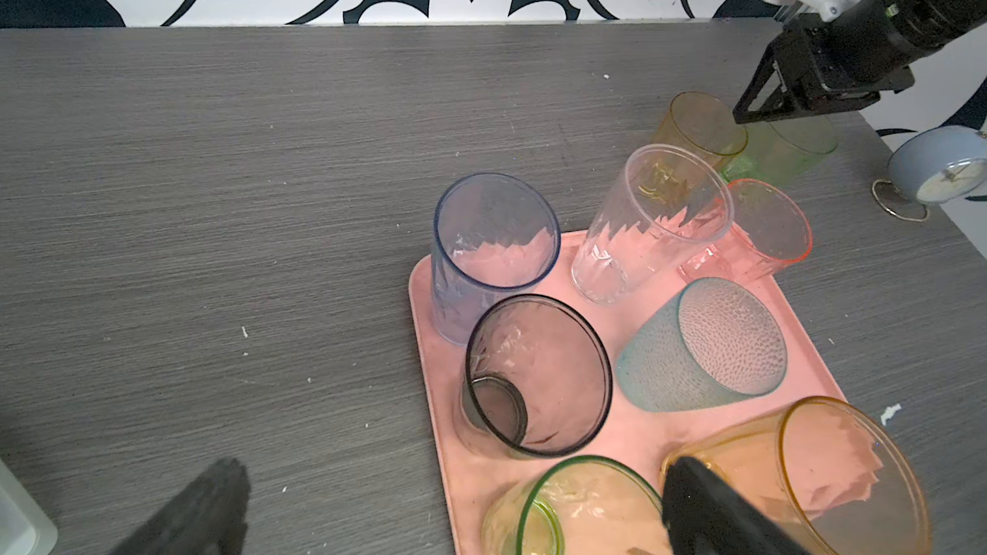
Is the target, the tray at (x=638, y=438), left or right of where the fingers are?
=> right
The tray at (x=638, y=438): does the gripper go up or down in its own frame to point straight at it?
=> down
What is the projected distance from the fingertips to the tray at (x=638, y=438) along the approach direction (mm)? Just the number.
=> 194
